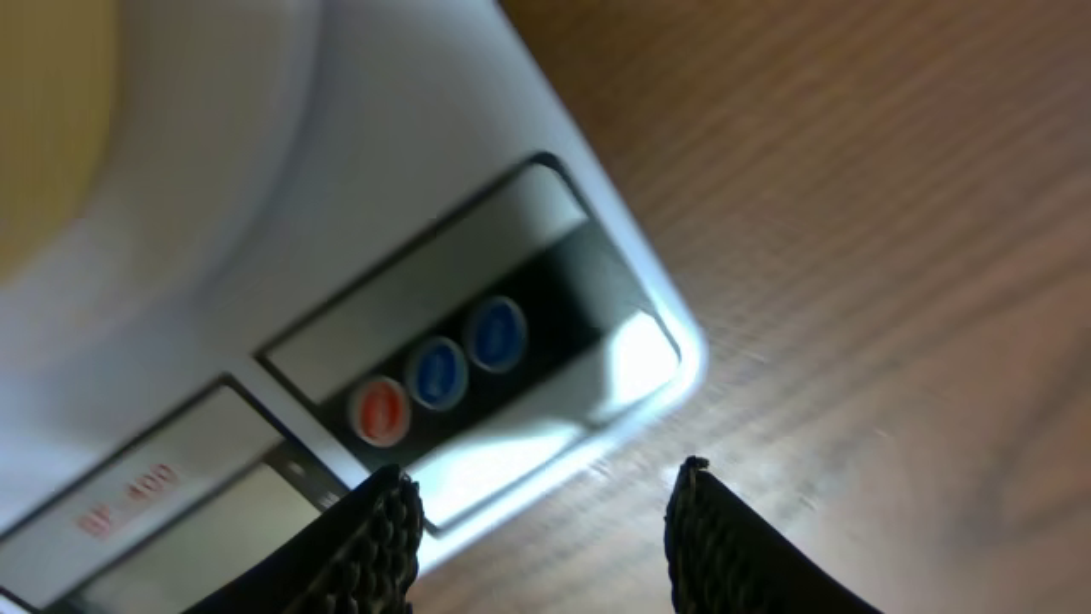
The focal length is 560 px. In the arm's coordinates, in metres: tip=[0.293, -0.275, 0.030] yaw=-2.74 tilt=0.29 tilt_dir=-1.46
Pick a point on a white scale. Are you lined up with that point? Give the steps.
White scale: pixel (372, 295)
Going straight down, the gripper lands at: (537, 451)
Offset right in the image ≈ -0.031 m
Offset up in the image ≈ 0.034 m
Image right, in the arm's axes = (cos(yaw), sin(yaw)) = (cos(-2.74), sin(-2.74)) = (-0.920, -0.391)
Image up, in the arm's axes = (-sin(yaw), cos(yaw)) = (0.391, -0.920)
Move = offset right × image right + offset up × image up = -0.031 × (-0.920, -0.391) + 0.034 × (0.391, -0.920) = (0.042, -0.019) m
New position = tip + move = (0.293, -0.275) + (0.042, -0.019) = (0.335, -0.294) m
Length of the move = √(0.042² + (-0.019)²) = 0.046 m
Lined up (within 0.02 m)? 0.046 ≥ 0.02, so no
